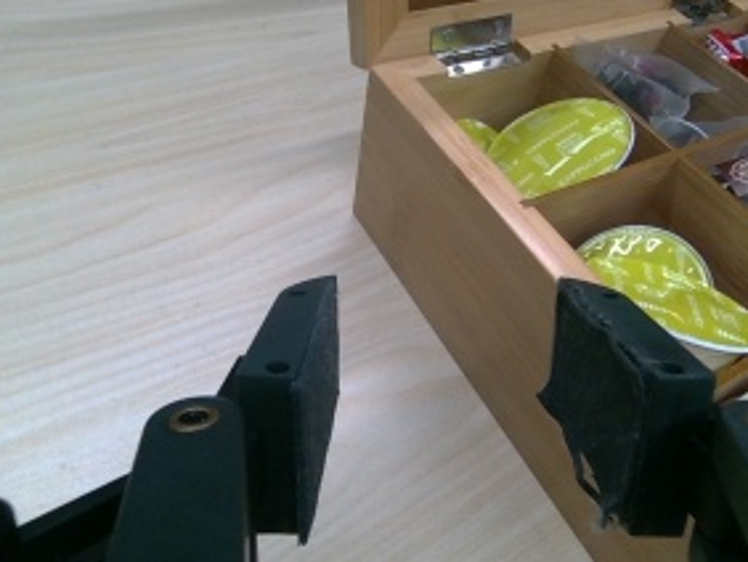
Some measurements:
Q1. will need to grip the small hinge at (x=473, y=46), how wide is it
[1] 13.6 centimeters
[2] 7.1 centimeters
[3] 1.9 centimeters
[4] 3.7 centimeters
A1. 3

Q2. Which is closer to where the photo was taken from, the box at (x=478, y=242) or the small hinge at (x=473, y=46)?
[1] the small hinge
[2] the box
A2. 2

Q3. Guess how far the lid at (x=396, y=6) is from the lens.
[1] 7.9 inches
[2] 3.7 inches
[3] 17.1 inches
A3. 1

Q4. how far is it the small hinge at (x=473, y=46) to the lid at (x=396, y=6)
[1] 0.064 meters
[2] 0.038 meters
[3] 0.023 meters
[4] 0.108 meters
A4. 2

